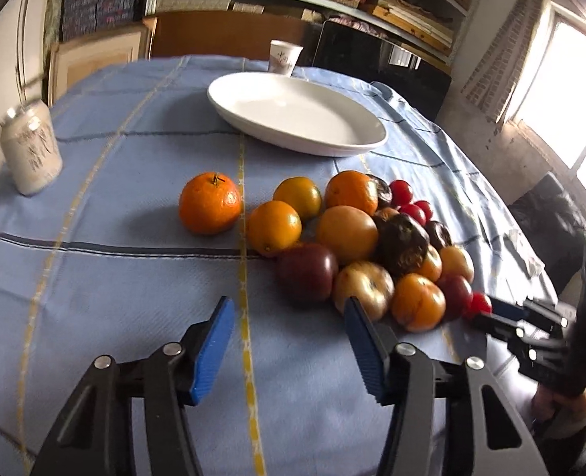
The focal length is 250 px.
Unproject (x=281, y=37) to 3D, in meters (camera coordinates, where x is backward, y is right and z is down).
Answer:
(-0.981, -0.053, -1.058)

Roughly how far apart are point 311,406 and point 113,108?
43.0cm

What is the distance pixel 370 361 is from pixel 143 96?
444mm

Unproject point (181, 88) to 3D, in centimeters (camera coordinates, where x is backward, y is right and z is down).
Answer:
(-33.9, -19.1, -26.1)

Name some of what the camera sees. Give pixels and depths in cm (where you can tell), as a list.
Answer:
- white oval dish (297, 112): 34.5 cm
- paper cup (285, 57): 43.1 cm
- jar (30, 149)

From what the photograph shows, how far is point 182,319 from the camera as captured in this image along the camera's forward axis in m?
0.132

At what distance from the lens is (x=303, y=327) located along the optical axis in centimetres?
14.8

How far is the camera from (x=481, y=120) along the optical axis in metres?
1.112

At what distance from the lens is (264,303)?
0.154 m

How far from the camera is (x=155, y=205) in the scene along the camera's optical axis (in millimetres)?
180

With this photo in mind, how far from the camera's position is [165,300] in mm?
136

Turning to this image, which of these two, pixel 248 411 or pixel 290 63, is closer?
pixel 248 411

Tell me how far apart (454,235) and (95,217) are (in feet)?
1.265

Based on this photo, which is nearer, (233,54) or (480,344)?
(480,344)

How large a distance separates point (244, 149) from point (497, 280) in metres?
0.351

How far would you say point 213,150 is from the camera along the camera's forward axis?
24.2 centimetres

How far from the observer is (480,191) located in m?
0.382

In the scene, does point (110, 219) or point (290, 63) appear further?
point (290, 63)
